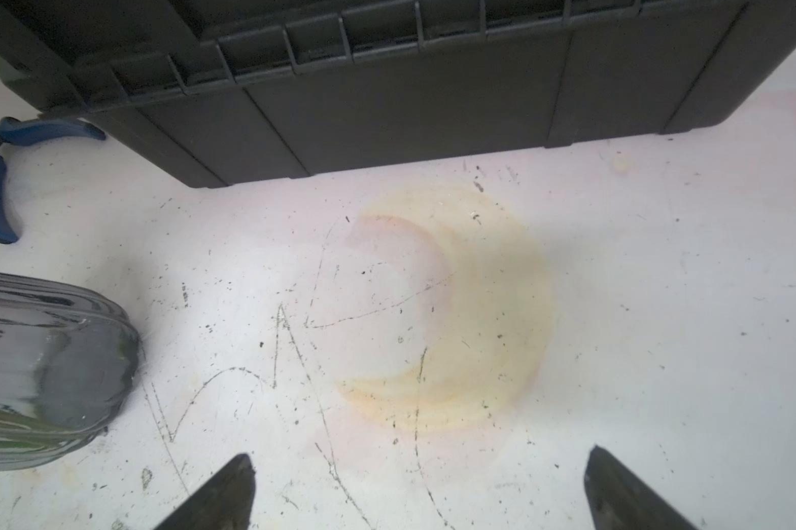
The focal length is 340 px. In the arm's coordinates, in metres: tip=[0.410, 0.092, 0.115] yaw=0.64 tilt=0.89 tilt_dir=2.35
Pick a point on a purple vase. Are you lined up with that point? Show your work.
Purple vase: at (13, 369)
Where the gripper would land if lowered straight down: (447, 455)
Offset right in the image ≈ -0.212 m
Offset up in the image ≈ 0.035 m
Image right, in the arm's axes = (cos(yaw), sin(yaw)) = (cos(0.64), sin(0.64)) = (0.802, 0.597)
Image up, in the arm's axes = (-sin(yaw), cos(yaw)) = (-0.597, 0.802)
Move = offset right × image right + offset up × image up = -0.212 × (0.802, 0.597) + 0.035 × (-0.597, 0.802) = (-0.191, -0.098) m
Target = tip + move = (0.410, 0.092) + (-0.191, -0.098) = (0.219, -0.006) m
Length of the move = √((-0.191)² + (-0.098)²) = 0.215 m
Lined up (within 0.02 m)? 0.215 ≥ 0.02, so no
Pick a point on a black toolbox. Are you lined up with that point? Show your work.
Black toolbox: at (406, 85)
Where the gripper would land if lowered straight down: (447, 455)
Offset right in the image ≈ -0.010 m
Offset up in the image ≈ 0.164 m
Image right, in the arm's axes = (cos(yaw), sin(yaw)) = (cos(0.64), sin(0.64)) = (0.802, 0.597)
Image up, in the arm's axes = (-sin(yaw), cos(yaw)) = (-0.597, 0.802)
Move = offset right × image right + offset up × image up = -0.010 × (0.802, 0.597) + 0.164 × (-0.597, 0.802) = (-0.106, 0.126) m
Target = tip + move = (0.410, 0.092) + (-0.106, 0.126) = (0.304, 0.218) m
Length of the move = √((-0.106)² + 0.126²) = 0.165 m
Lined up (within 0.02 m)? 0.165 ≥ 0.02, so no
